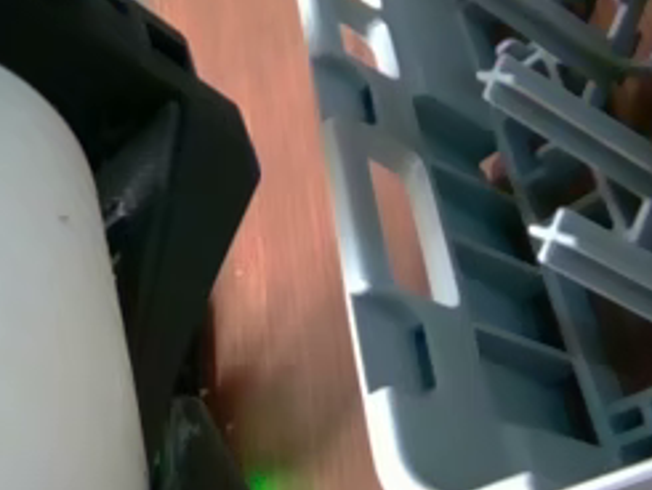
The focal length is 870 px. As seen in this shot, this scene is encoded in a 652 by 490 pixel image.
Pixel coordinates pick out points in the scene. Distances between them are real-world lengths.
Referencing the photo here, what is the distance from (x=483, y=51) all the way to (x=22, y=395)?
31.9 centimetres

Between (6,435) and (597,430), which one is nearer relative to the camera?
(6,435)

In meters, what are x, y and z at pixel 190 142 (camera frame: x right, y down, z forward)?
(-0.023, -0.017, 0.143)

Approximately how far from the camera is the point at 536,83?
24.9cm

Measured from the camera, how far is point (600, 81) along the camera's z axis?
31.5 centimetres

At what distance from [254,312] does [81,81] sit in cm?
31.9

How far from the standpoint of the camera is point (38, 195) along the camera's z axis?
0.311 feet

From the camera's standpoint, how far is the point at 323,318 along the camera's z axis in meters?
0.408

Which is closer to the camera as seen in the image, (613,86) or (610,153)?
(610,153)

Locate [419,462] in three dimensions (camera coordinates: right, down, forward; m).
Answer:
(0.020, 0.051, 0.222)

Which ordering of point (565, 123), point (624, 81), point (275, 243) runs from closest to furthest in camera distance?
point (565, 123), point (624, 81), point (275, 243)

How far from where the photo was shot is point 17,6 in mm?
125

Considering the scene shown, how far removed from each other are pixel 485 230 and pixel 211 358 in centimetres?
19.9

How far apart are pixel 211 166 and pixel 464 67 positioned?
223 mm

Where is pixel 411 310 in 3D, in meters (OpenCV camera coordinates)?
(0.022, 0.018, 0.253)

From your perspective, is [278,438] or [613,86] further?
[278,438]

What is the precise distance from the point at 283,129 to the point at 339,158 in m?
0.214

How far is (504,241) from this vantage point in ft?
1.031

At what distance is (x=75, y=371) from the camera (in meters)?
0.078

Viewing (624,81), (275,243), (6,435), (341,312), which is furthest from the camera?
(275,243)

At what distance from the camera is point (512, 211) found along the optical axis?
32.2 centimetres

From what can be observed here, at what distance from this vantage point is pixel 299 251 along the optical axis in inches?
17.24
